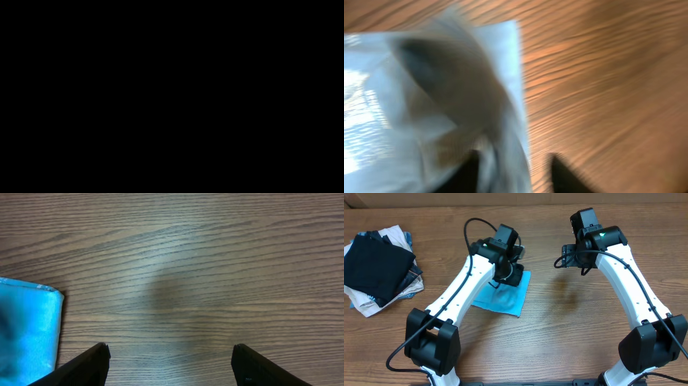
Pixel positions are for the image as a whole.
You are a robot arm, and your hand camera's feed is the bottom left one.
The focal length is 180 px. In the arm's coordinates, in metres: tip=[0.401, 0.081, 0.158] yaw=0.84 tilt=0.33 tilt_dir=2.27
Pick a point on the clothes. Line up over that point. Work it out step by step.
Clothes: at (26, 332)
Spot straight below the gripper: (165, 301)
Gap right in the picture ~ -0.191 m
Gap up in the picture ~ -0.042 m
Picture right, in the arm's axes = (cos(yaw), sin(yaw)) = (cos(0.84), sin(0.84)) = (0.667, 0.745)
Picture up, in the arm's axes = (-sin(yaw), cos(yaw)) = (-0.745, 0.667)
Move = gap right * picture right + gap up * picture up = -0.191 * (0.667, 0.745) + (-0.042) * (-0.745, 0.667) = (-0.096, -0.170) m
Target = tip + move = (0.401, 0.081) + (-0.096, -0.170) = (0.305, -0.089) m
Distance to move = sqrt((-0.096)**2 + (-0.170)**2) = 0.195 m
Already lined up (within 0.02 m)? 0.195 >= 0.02, so no
